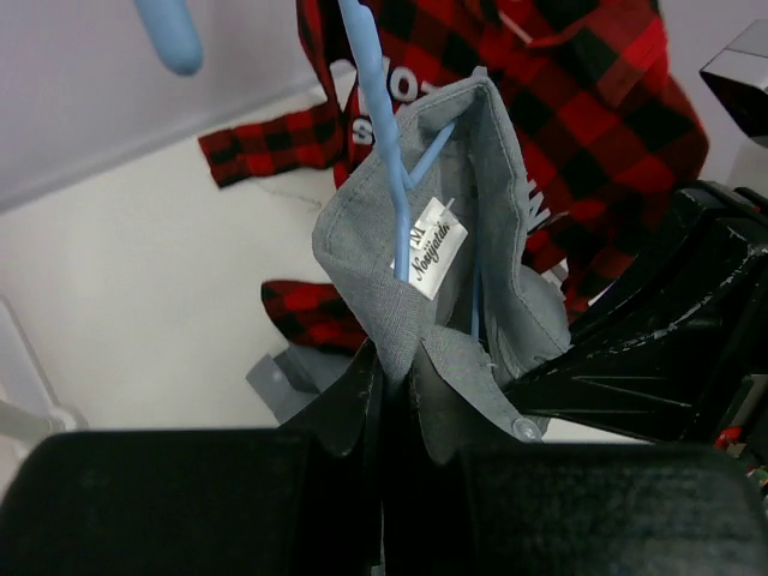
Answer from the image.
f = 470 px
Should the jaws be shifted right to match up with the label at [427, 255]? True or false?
True
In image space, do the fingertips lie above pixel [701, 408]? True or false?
True
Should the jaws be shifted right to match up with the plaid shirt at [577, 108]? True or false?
True
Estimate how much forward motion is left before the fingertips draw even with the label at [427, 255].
0.040 metres
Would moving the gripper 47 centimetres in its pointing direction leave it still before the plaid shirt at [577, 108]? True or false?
False
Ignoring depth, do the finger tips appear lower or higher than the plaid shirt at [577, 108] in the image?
Lower
